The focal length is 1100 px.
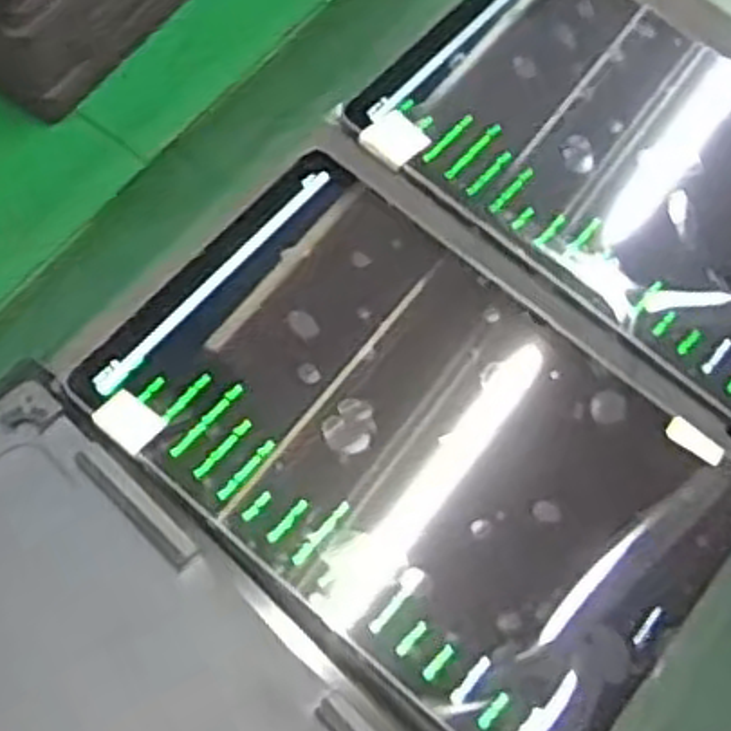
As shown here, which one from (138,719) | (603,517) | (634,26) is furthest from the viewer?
(634,26)

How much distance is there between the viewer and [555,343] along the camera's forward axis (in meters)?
0.487

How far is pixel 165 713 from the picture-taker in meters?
0.419

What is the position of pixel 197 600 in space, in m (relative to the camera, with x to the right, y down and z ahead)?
(-0.066, 0.093, 0.432)

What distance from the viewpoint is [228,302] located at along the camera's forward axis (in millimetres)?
475

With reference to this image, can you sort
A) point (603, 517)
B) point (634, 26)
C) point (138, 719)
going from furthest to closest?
1. point (634, 26)
2. point (603, 517)
3. point (138, 719)

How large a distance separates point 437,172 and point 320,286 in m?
0.087

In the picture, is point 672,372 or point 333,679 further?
point 672,372

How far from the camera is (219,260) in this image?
0.485 meters

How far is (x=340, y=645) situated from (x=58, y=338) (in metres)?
0.179

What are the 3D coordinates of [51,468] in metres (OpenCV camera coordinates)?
(-0.127, 0.042, 0.439)

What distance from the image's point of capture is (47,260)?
517 millimetres

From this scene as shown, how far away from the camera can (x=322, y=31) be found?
1.944 feet

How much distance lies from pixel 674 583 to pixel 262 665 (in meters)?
0.169

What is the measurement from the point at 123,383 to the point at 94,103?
0.187 m

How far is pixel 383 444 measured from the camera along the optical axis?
46.1cm

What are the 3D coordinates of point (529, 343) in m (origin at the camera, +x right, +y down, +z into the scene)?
(0.071, -0.010, 0.484)

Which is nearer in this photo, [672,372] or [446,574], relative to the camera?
[446,574]

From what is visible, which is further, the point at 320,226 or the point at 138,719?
the point at 320,226

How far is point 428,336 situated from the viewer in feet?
1.586

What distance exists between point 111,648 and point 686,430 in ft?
0.842

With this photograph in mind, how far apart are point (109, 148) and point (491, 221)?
7.87 inches

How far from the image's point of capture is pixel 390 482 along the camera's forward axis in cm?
45.4
